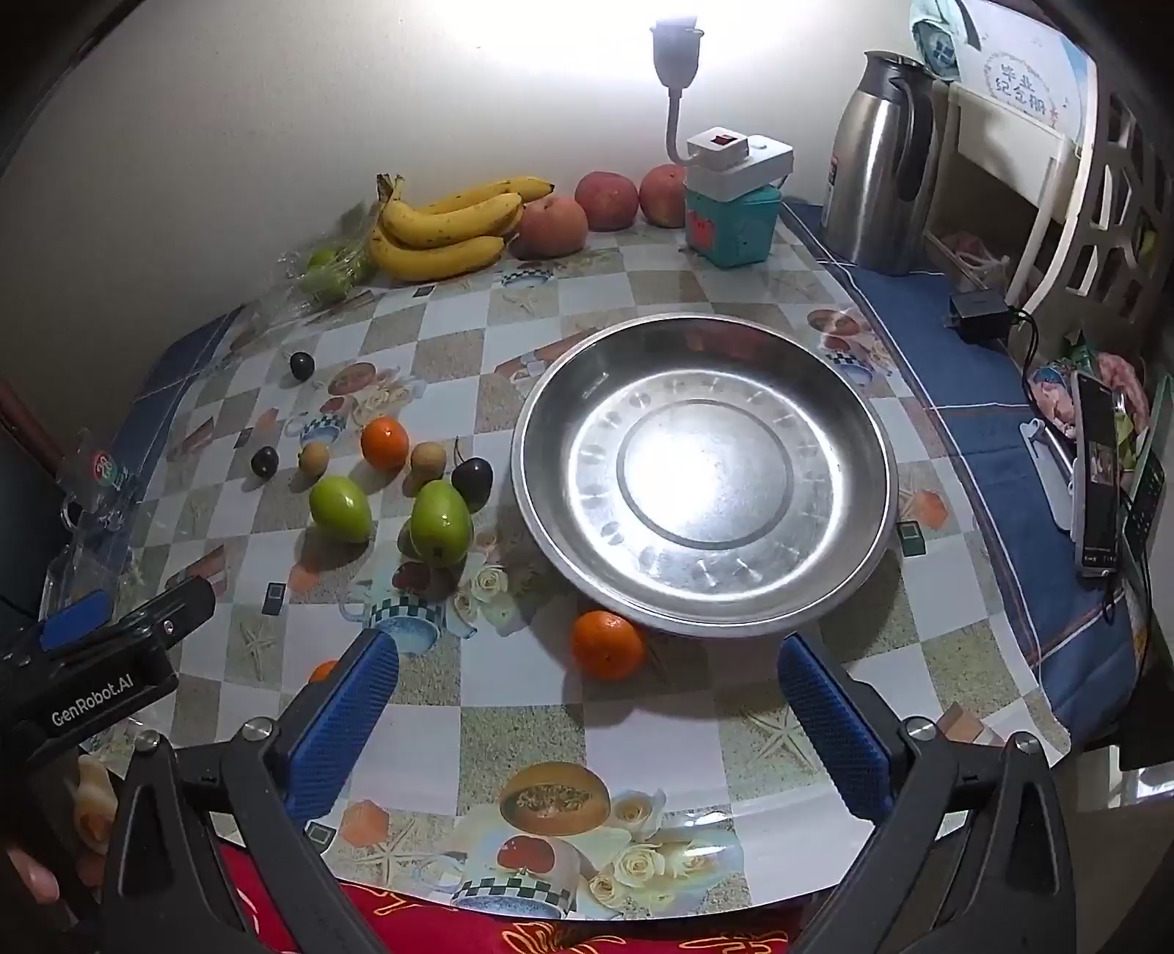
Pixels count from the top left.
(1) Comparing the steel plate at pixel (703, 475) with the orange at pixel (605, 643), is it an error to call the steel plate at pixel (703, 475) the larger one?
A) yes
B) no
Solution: B
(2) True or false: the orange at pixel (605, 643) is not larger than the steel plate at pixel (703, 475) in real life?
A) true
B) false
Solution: A
